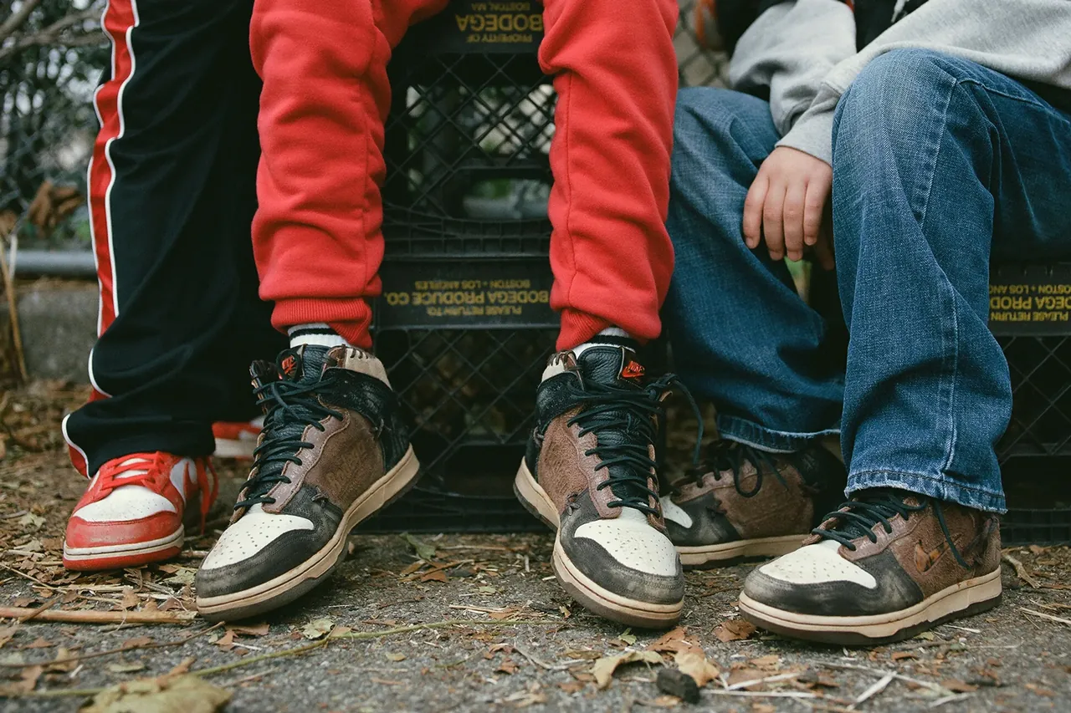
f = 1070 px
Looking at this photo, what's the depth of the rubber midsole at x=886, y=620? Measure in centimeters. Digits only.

100.3

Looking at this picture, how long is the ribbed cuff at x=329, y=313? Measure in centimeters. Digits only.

10.7

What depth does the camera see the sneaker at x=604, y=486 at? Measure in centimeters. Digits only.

109.0

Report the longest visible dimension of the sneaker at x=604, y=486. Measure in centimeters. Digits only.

29.0

